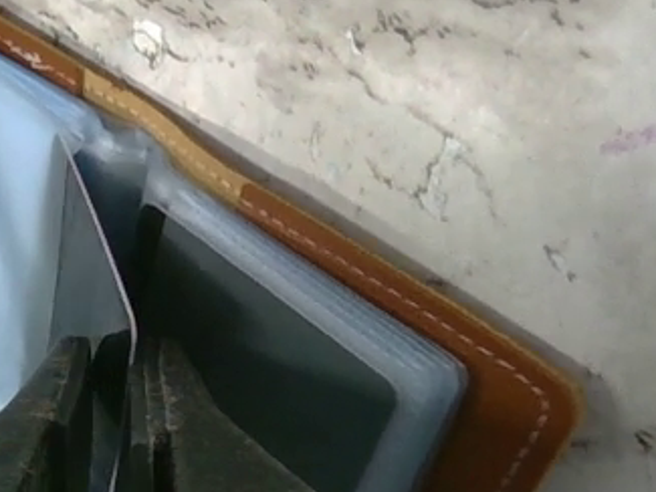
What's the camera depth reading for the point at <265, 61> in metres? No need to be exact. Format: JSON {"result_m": 0.14}
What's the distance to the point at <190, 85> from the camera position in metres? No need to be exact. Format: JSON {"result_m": 0.15}
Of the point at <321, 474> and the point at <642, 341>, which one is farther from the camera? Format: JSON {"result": "point at <321, 474>"}
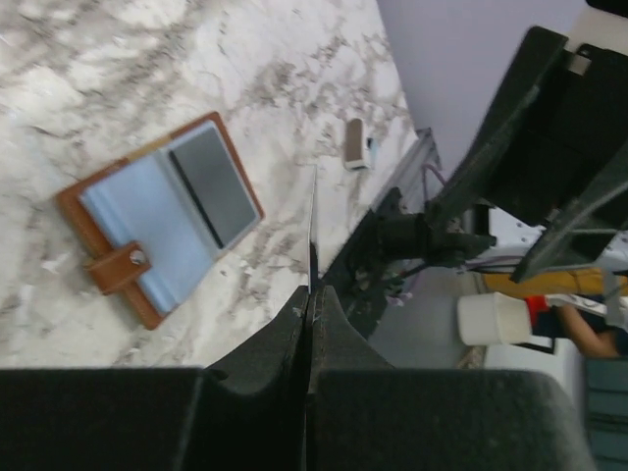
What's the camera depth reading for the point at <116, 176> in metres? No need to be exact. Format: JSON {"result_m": 0.27}
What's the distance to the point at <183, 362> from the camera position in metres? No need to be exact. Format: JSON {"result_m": 0.32}
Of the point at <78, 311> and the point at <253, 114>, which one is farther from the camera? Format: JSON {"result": "point at <253, 114>"}
